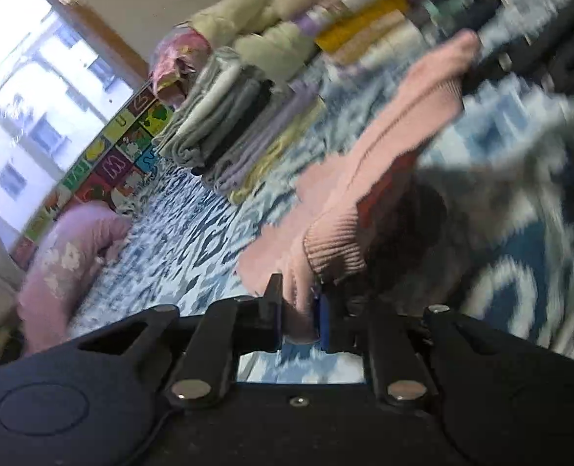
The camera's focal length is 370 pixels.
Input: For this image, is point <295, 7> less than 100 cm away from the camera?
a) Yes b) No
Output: a
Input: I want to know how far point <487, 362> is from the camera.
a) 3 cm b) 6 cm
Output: b
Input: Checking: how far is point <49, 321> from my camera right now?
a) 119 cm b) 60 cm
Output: a
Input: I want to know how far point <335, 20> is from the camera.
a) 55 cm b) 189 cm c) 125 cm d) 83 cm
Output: a
